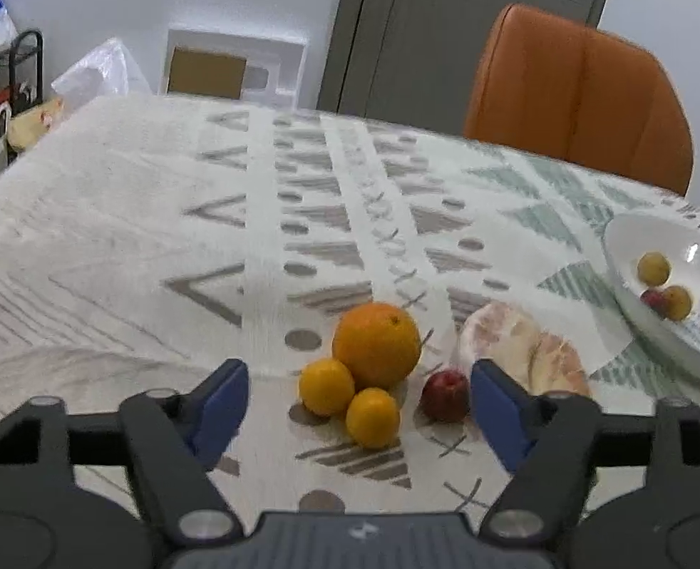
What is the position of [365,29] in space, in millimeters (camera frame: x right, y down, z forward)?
(46, -801, 1537)

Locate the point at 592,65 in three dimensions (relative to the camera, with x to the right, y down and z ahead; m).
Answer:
(0.408, -0.364, 0.771)

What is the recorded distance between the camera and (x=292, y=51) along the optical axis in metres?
1.55

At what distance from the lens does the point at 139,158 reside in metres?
0.37

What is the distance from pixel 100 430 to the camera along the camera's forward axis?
8.8cm

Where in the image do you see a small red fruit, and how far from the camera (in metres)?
[445,396], 0.232 metres

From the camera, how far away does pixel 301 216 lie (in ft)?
1.14

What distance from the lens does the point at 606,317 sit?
0.33m

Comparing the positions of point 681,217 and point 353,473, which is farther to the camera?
point 681,217

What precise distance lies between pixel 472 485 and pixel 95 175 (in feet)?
1.02

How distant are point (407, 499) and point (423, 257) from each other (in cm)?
17.1

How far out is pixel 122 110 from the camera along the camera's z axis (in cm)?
44.3

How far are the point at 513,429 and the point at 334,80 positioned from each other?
1676mm

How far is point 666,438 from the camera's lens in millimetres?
77

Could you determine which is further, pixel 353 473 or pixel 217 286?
pixel 217 286

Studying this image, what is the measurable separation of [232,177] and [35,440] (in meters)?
0.31

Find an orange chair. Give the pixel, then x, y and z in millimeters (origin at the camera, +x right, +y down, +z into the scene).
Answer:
(579, 103), at (385, -298, 793)

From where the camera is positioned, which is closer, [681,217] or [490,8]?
[681,217]

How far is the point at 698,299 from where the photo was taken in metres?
0.37
